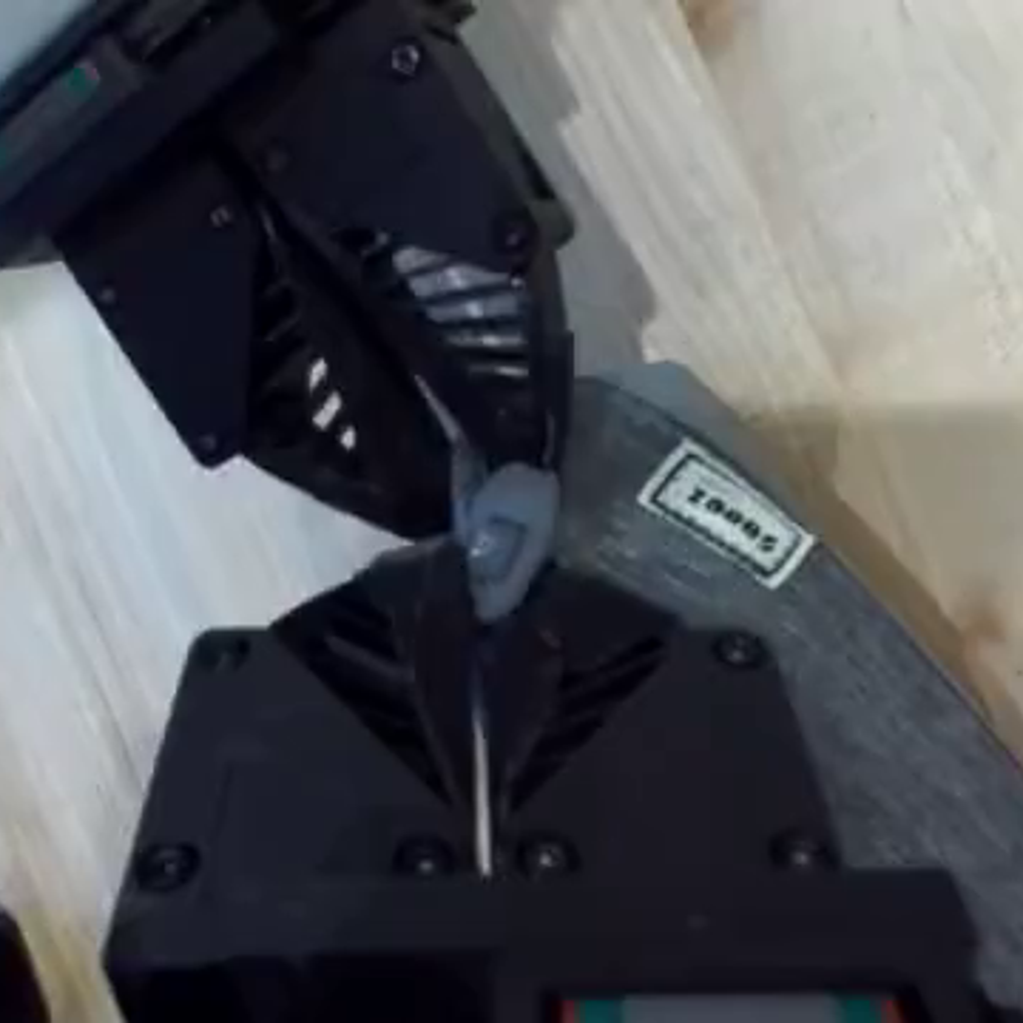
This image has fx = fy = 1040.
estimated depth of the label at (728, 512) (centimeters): 23.0
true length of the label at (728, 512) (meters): 0.038
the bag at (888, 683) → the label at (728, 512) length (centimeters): 4.8
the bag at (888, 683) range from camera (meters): 0.217
